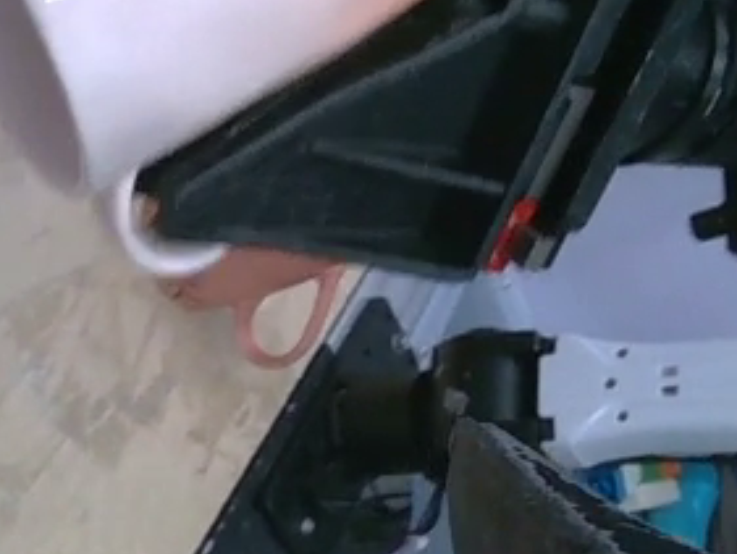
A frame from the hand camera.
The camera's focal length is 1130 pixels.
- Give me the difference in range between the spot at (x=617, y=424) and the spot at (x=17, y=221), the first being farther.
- ~3.4 inches
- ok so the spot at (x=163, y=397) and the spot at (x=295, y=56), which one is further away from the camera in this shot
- The spot at (x=163, y=397)
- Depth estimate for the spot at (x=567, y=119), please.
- ~10.0 inches
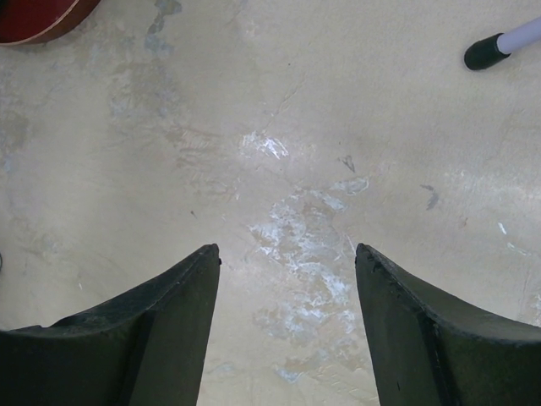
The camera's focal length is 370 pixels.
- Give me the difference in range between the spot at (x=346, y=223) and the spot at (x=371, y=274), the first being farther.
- ~7.4 inches
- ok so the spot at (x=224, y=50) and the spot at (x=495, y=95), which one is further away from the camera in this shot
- The spot at (x=224, y=50)
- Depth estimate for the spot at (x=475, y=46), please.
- ~9.7 inches
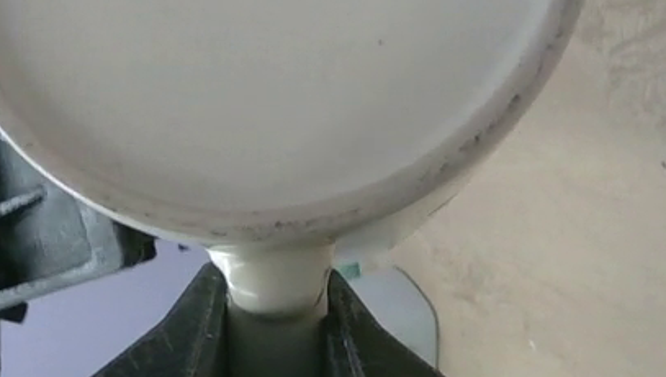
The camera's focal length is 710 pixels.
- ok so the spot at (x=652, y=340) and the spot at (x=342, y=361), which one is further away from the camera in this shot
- The spot at (x=652, y=340)
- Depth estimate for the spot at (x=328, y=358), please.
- ~4.4 inches
